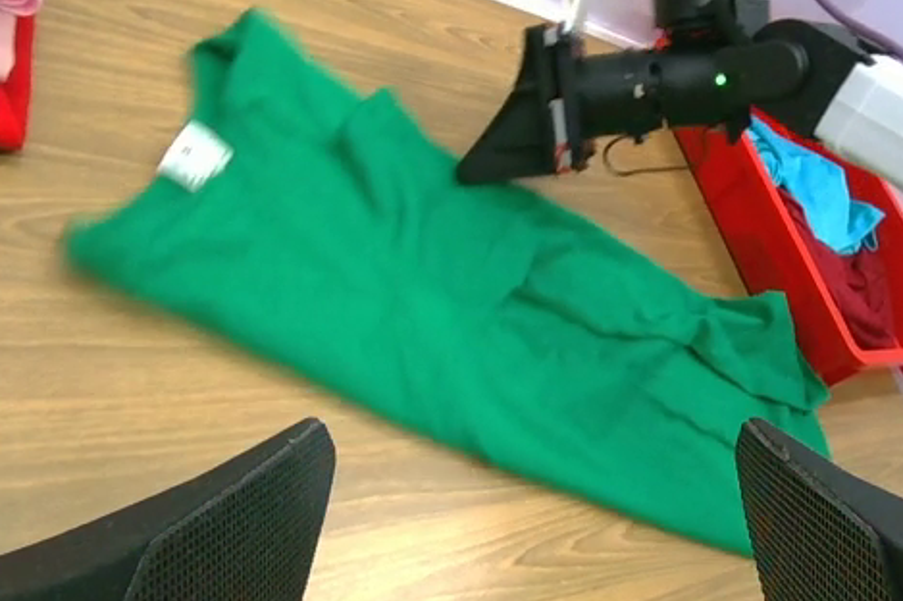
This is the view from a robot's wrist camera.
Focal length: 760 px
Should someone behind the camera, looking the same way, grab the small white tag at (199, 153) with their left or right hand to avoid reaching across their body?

left

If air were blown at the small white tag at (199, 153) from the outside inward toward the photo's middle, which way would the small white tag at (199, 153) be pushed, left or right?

right

